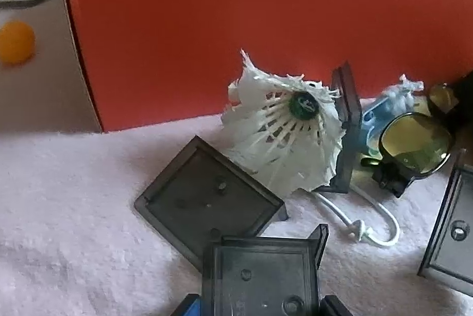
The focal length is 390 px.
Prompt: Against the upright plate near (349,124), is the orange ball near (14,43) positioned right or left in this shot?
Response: Left

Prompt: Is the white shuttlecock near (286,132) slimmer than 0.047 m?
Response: No

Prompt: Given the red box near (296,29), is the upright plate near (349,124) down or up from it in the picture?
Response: Down

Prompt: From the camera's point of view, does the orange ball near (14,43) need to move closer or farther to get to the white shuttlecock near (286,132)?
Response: Closer

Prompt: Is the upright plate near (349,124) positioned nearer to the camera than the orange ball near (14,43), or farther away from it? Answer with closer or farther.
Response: Closer

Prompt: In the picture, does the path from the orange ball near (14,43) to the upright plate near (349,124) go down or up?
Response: Down

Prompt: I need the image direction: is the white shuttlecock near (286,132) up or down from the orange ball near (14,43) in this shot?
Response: Down

